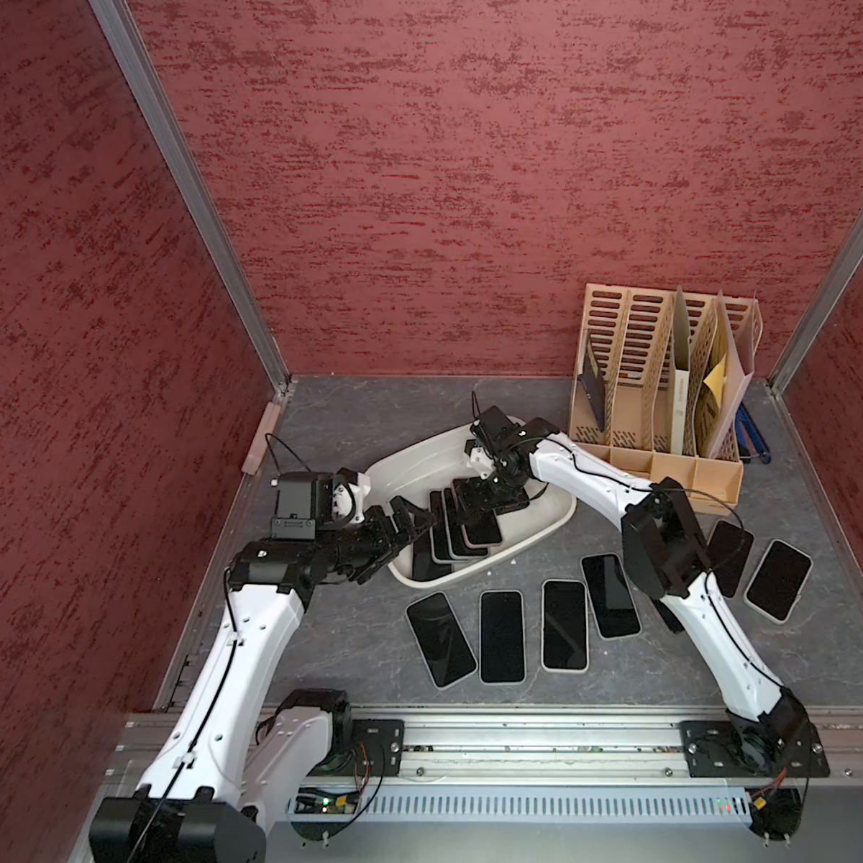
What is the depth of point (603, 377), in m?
1.200
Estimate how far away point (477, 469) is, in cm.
92.2
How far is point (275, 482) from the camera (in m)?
0.598
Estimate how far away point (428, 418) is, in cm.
116.8
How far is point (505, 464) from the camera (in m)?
0.768
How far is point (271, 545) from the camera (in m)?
0.558
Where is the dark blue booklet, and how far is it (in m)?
(592, 379), 1.135 m
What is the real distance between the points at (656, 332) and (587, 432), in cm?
25.4
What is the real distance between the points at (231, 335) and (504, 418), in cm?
62.9
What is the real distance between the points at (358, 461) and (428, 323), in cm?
33.7
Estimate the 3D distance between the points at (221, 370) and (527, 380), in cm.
64.7
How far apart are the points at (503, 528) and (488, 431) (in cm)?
23.7
